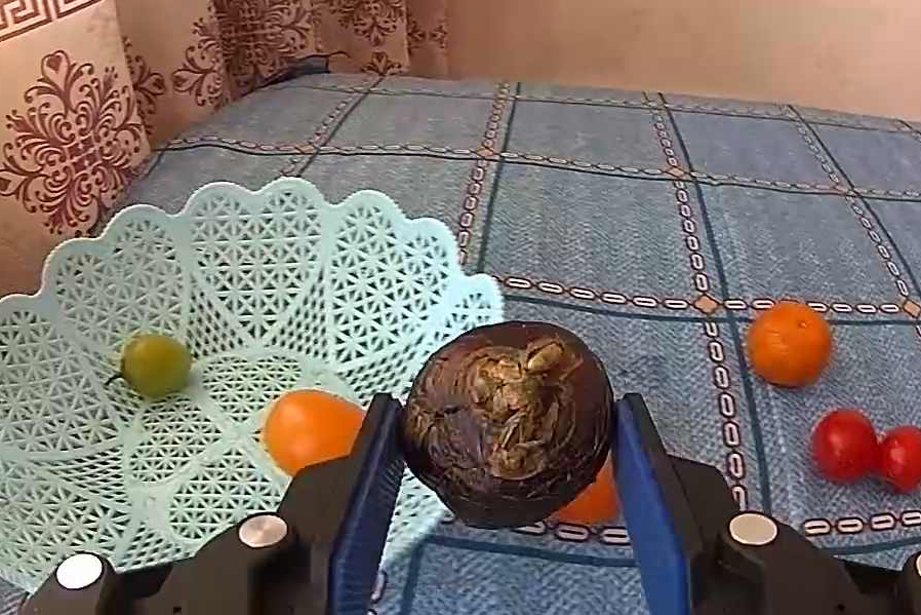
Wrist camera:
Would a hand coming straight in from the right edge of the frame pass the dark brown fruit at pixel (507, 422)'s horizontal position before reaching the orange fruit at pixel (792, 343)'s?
no

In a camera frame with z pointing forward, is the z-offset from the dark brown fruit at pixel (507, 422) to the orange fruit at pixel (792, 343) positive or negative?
positive

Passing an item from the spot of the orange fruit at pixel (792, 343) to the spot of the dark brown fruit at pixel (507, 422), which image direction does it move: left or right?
left

